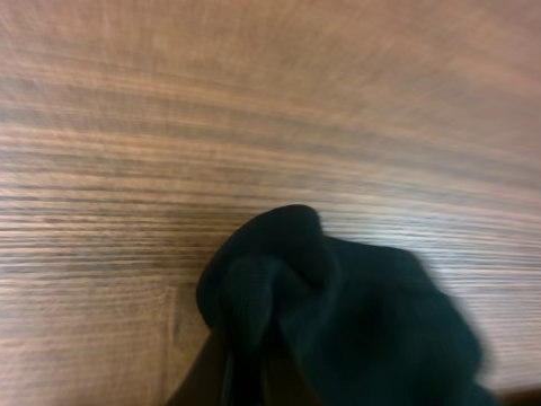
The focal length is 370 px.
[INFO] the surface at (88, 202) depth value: 4.1 inches.
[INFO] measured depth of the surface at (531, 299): 7.4 inches.
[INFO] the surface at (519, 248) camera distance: 7.4 inches.
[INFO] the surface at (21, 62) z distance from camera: 4.0 inches.
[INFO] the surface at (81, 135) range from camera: 4.2 inches.
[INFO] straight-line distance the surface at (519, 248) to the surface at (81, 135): 7.9 inches.
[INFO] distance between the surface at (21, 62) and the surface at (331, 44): 4.4 inches.
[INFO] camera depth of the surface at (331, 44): 6.0 inches.
